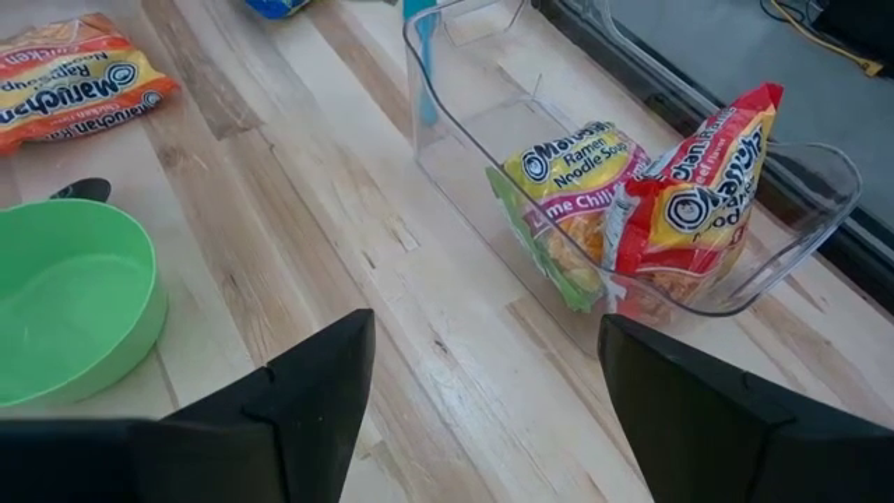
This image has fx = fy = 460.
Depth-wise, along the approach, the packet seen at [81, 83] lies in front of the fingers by 26.1 cm.
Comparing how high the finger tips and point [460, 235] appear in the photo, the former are lower.
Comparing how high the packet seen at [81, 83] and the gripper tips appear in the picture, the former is higher.
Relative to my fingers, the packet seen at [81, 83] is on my left.
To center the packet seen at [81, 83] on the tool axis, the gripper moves 28.2 cm left and 5.8 cm up.
